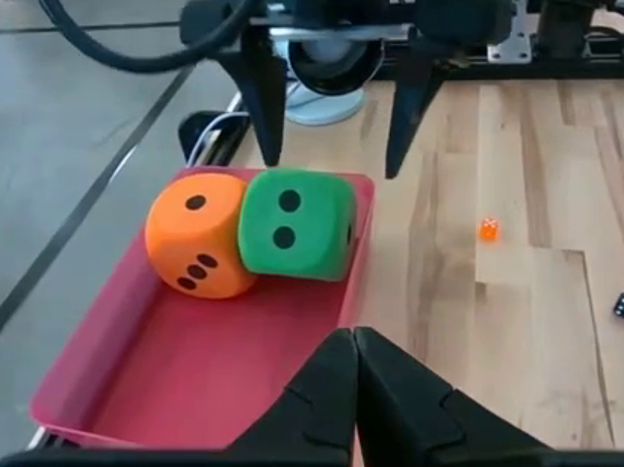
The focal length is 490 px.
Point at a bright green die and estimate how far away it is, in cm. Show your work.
Location: (295, 225)
Endpoints: (238, 216), (354, 229)
Span in pixels = sqrt((354 - 238)**2 + (229 - 216)**2) = 117 px
True span ~ 8.9 cm
Distance = focal length * true span / span in pixels = 490 * 8.9 / 117 = 37.3 cm
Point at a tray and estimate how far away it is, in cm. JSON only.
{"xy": [200, 369], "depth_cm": 38.5}
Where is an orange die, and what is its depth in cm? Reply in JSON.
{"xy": [200, 236], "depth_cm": 37.3}
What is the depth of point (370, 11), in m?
0.263
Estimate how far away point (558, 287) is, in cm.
38.9
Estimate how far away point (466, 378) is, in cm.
34.9
